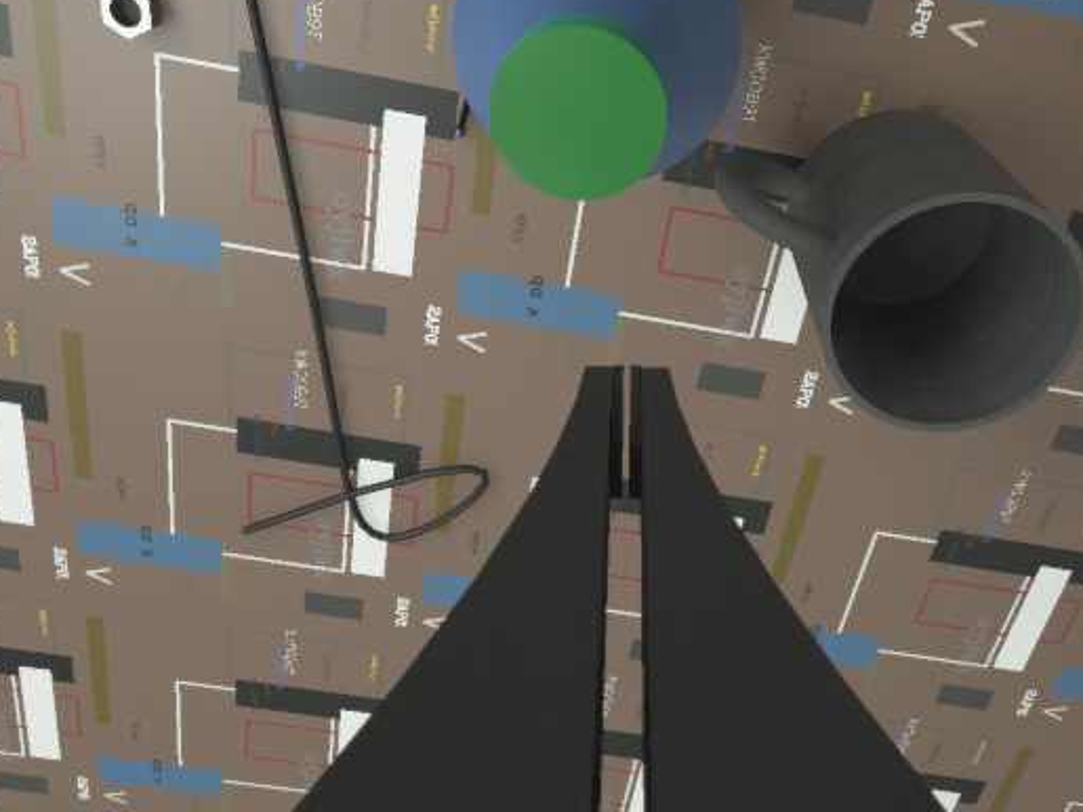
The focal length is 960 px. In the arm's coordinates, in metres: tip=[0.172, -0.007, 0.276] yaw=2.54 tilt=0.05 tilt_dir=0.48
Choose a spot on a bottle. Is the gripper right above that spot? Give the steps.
Bottle: at (589, 66)
Going straight down, the gripper lands at: (642, 93)
Offset right in the picture ≈ -0.008 m
Offset up in the picture ≈ 0.050 m
Picture right, in the arm's axes = (cos(yaw), sin(yaw)) = (cos(2.54), sin(2.54)) = (-0.824, 0.566)
Picture up, in the arm's axes = (-sin(yaw), cos(yaw)) = (-0.566, -0.824)
Move = offset right · picture right + offset up · picture up = -0.008 · (-0.824, 0.566) + 0.050 · (-0.566, -0.824) = (-0.022, -0.046) m
Target = tip + move = (0.172, -0.007) + (-0.022, -0.046) = (0.150, -0.053) m
Length of the move = √((-0.022)² + (-0.046)²) = 0.051 m
Lined up (within 0.02 m)? 0.051 ≥ 0.02, so no
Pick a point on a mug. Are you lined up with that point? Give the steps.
Mug: at (932, 280)
Going straight down, the gripper lands at: (642, 93)
Offset right in the picture ≈ 0.114 m
Offset up in the picture ≈ -0.069 m
Picture right, in the arm's axes = (cos(yaw), sin(yaw)) = (cos(2.54), sin(2.54)) = (-0.824, 0.566)
Picture up, in the arm's axes = (-sin(yaw), cos(yaw)) = (-0.566, -0.824)
Move = offset right · picture right + offset up · picture up = 0.114 · (-0.824, 0.566) + (-0.069) · (-0.566, -0.824) = (-0.055, 0.121) m
Target = tip + move = (0.172, -0.007) + (-0.055, 0.121) = (0.117, 0.114) m
Length of the move = √((-0.055)² + 0.121²) = 0.133 m
Lined up (within 0.02 m)? 0.133 ≥ 0.02, so no
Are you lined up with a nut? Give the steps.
Nut: at (118, 15)
Going straight down, the gripper lands at: (642, 93)
Offset right in the picture ≈ -0.181 m
Offset up in the picture ≈ 0.024 m
Picture right, in the arm's axes = (cos(yaw), sin(yaw)) = (cos(2.54), sin(2.54)) = (-0.824, 0.566)
Picture up, in the arm's axes = (-sin(yaw), cos(yaw)) = (-0.566, -0.824)
Move = offset right · picture right + offset up · picture up = -0.181 · (-0.824, 0.566) + 0.024 · (-0.566, -0.824) = (0.136, -0.122) m
Target = tip + move = (0.172, -0.007) + (0.136, -0.122) = (0.308, -0.129) m
Length of the move = √(0.136² + (-0.122)²) = 0.183 m
Lined up (within 0.02 m)? 0.183 ≥ 0.02, so no
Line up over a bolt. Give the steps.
Bolt: at (461, 129)
Going straight down, the gripper lands at: (642, 93)
Offset right in the picture ≈ -0.066 m
Offset up in the picture ≈ -0.014 m
Picture right, in the arm's axes = (cos(yaw), sin(yaw)) = (cos(2.54), sin(2.54)) = (-0.824, 0.566)
Picture up, in the arm's axes = (-sin(yaw), cos(yaw)) = (-0.566, -0.824)
Move = offset right · picture right + offset up · picture up = -0.066 · (-0.824, 0.566) + (-0.014) · (-0.566, -0.824) = (0.062, -0.026) m
Target = tip + move = (0.172, -0.007) + (0.062, -0.026) = (0.234, -0.033) m
Length of the move = √(0.062² + (-0.026)²) = 0.067 m
Lined up to begin with (within 0.02 m)? 0.067 ≥ 0.02, so no
